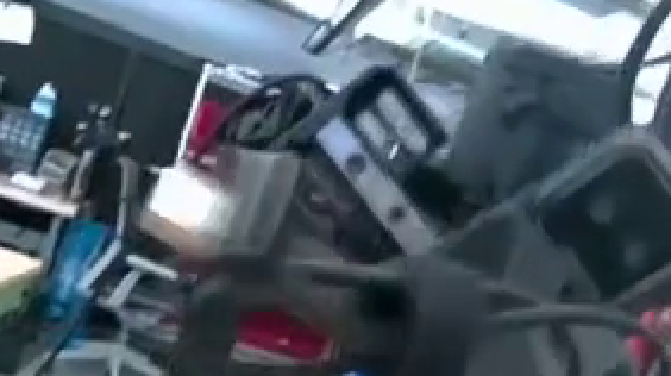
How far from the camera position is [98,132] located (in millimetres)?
4611

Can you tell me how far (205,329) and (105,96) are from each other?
4.272 m

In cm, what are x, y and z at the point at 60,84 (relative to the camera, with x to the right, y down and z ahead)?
(-156.3, -57.4, 465.6)

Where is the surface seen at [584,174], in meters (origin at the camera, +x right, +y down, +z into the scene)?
(0.083, -0.004, 0.255)

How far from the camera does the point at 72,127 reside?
462.9 centimetres

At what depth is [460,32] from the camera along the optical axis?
4.807 meters

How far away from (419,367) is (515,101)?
0.138 meters

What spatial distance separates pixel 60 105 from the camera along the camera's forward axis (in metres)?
4.638

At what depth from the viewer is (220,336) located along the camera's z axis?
0.624 meters

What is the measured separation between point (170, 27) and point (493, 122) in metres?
4.710

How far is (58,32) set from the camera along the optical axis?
4.693 m

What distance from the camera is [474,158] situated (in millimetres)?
305

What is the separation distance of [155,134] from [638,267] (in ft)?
14.868

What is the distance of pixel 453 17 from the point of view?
4792 mm

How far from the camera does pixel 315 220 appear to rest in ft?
0.816

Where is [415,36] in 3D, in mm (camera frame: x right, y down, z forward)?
(499, -907, 4841)
